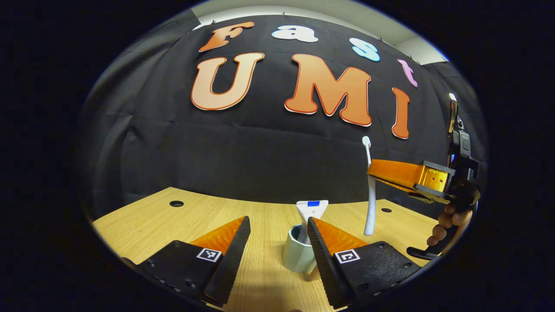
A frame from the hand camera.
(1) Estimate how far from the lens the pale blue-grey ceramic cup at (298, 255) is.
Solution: approx. 20.0 cm
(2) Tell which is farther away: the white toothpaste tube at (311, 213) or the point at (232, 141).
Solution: the point at (232, 141)
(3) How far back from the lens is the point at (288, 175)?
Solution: approx. 59.1 cm
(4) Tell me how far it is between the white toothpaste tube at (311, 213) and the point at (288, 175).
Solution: approx. 38.0 cm
